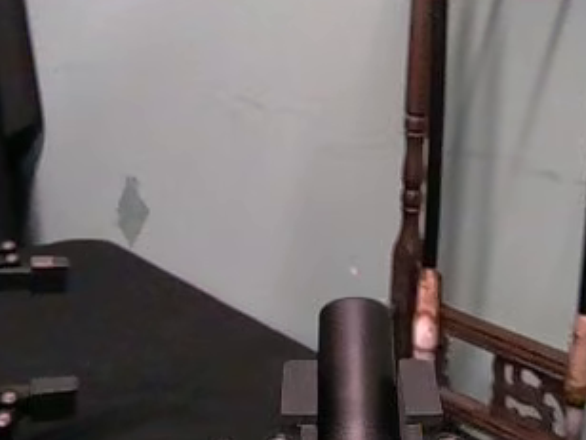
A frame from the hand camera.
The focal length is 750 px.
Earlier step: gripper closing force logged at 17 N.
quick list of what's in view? Black-covered surface, dark wooden rack, hanging brushes, pale wall, black gripper parts
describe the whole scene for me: A black-covered surface sits against a pale grey-green wall. On the right is a dark wooden frame with turned and carved parts, with long dark-handled brushes hanging in it. Black gripper hardware shows at the bottom and left edges.
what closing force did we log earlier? The logged closing force was 17 N.
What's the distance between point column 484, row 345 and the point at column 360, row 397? ~0.242 m
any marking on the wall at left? Yes, there's a darker grey diamond-shaped patch on it.
